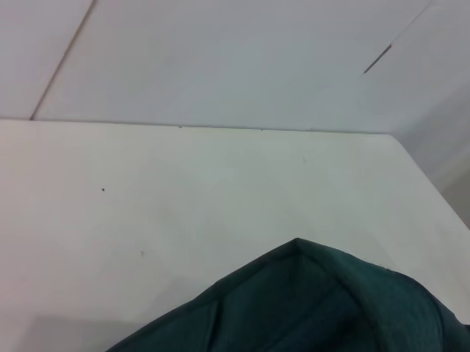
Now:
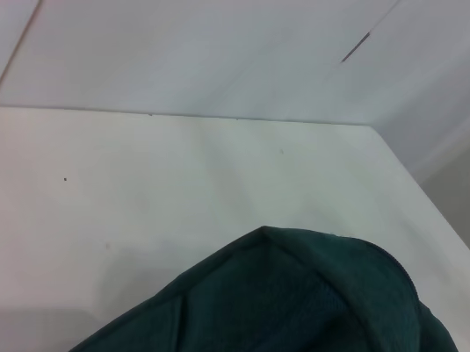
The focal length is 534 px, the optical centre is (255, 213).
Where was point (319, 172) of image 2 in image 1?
[341, 181]
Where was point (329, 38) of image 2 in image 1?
[351, 51]
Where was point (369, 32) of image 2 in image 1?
[390, 45]
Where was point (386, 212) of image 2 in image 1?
[408, 220]
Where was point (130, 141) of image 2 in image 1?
[161, 153]
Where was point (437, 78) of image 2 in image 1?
[457, 87]
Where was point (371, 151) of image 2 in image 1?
[392, 159]
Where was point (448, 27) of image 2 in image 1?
[469, 38]
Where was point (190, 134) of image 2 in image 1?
[217, 145]
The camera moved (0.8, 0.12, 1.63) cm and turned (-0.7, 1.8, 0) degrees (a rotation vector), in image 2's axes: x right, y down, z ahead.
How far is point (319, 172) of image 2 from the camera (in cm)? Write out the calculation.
In image 1: (341, 181)
Lens distortion: small
Corrected for the turn = (341, 181) rotated by (0.7, -1.8, 0) degrees = (324, 175)
Shift in x = 324 − 319 = 5 px, too small to triangulate
Estimated depth ≈ 67.6 cm
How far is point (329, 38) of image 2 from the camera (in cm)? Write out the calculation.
In image 1: (351, 51)
Lens distortion: small
Corrected for the turn = (351, 51) rotated by (0.7, -1.8, 0) degrees = (334, 45)
Shift in y = 45 − 38 = 7 px, too small to triangulate
Estimated depth ≈ 54.6 cm
